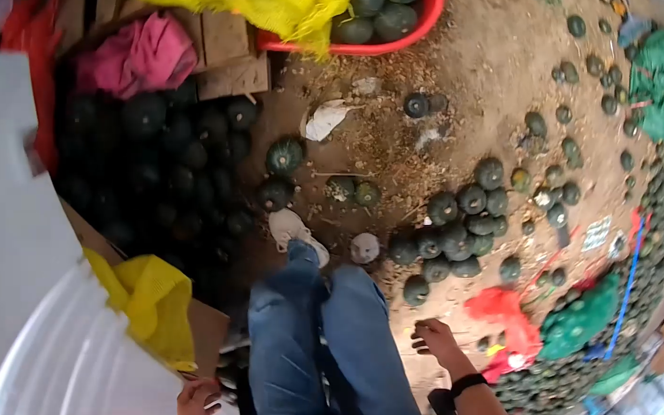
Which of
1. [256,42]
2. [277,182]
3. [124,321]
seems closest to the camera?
[124,321]

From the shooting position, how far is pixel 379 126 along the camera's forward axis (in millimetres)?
845

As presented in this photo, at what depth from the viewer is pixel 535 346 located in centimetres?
109.5

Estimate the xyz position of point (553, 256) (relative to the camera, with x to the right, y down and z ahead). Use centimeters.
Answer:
(107.1, 22.2, 110.4)

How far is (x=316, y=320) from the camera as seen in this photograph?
568 millimetres

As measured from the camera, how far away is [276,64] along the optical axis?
2.474ft

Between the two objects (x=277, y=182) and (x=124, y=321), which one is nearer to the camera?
(x=124, y=321)

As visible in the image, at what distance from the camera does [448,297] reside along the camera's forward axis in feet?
3.569

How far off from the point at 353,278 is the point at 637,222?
1.939m

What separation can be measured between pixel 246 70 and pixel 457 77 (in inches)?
24.69

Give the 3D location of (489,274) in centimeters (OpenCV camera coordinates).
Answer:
(66.5, 27.8, 108.9)

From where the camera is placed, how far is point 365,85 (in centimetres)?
80.4

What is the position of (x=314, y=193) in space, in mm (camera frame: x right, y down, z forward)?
(-54, -44, 896)

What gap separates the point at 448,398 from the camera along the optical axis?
38.0 cm

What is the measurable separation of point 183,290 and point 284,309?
0.223 meters

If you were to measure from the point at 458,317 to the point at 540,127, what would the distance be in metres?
0.874

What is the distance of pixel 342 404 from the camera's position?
390 millimetres

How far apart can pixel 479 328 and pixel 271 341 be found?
3.546 feet

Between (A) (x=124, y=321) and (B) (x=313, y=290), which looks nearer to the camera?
(A) (x=124, y=321)

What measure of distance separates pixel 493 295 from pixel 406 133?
796 millimetres

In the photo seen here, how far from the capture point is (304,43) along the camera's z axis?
0.497m

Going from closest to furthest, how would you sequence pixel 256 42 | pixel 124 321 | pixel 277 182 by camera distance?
pixel 124 321 < pixel 256 42 < pixel 277 182
